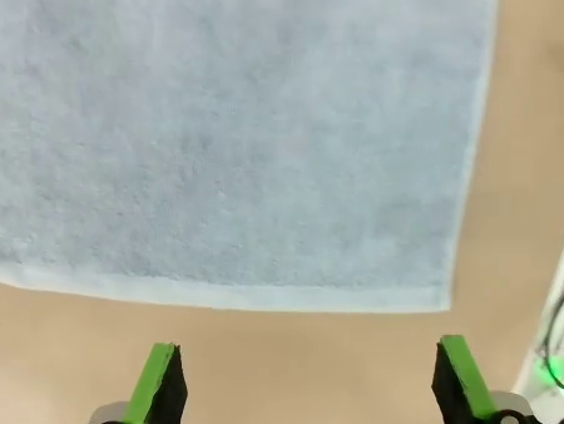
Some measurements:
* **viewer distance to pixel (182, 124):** 256 millimetres
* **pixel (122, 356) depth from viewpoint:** 302 millimetres
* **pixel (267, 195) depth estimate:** 271 millimetres
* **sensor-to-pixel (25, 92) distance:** 243 millimetres
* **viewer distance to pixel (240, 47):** 244 millimetres
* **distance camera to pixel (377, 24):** 244 millimetres
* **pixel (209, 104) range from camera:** 253 millimetres
